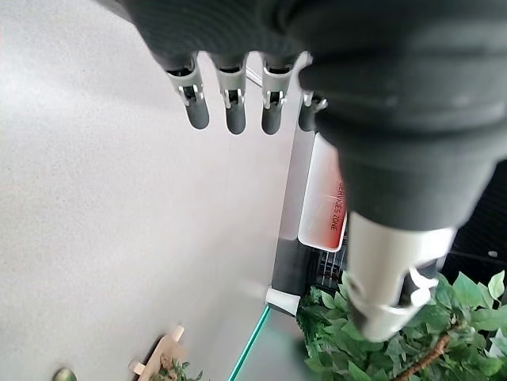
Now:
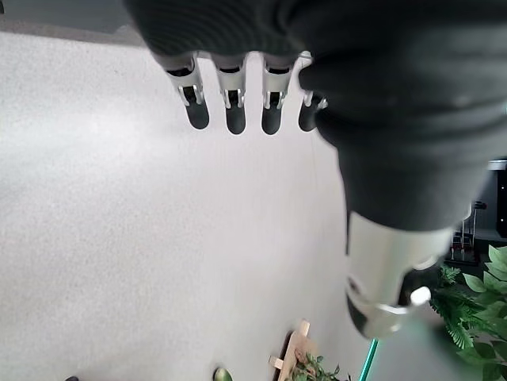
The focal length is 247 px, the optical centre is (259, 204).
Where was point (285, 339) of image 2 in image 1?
[153, 343]
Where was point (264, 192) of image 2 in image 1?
[168, 185]
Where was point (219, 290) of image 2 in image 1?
[85, 279]
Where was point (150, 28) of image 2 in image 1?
on the gripper
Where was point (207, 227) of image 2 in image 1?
[90, 205]
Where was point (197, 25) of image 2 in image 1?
on the gripper
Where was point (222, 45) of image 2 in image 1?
on the gripper
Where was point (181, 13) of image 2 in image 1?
on the gripper
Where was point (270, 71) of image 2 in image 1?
on the gripper
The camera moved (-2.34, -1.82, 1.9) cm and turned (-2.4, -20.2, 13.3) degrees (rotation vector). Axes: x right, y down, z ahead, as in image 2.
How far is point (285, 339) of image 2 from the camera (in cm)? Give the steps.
In image 1: (153, 343)
Lens distortion: small
Corrected for the turn = (153, 343) rotated by (2.4, 20.2, -13.3) degrees = (276, 331)
Disparity in x = 276 - 285 = -9 px, too small to triangulate
Depth: about 83.2 cm
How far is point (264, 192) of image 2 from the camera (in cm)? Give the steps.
In image 1: (168, 185)
Lens distortion: small
Corrected for the turn = (168, 185) rotated by (2.4, 20.2, -13.3) degrees = (255, 187)
Disparity in x = 255 - 264 = -9 px, too small to triangulate
Depth: about 73.1 cm
